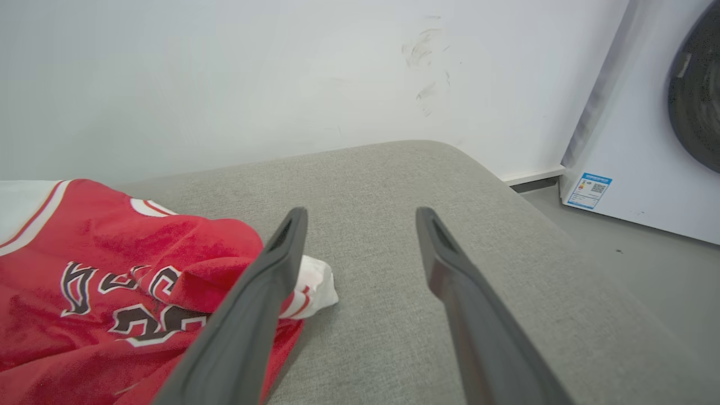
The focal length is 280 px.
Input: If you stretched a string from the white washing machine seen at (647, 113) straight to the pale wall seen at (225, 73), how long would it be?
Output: Roughly 91.8 cm.
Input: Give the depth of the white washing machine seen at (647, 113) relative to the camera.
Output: Roughly 60.8 cm.
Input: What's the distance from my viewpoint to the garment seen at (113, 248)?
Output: Roughly 22.4 cm.
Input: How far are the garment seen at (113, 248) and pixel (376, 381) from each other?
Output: Roughly 23.6 cm.
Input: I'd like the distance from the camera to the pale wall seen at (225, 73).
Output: Roughly 48.3 cm.
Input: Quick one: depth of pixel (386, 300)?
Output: Roughly 21.8 cm.
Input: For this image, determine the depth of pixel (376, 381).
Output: Roughly 17.4 cm.
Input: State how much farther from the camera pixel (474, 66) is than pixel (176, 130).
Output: Roughly 8.5 cm.
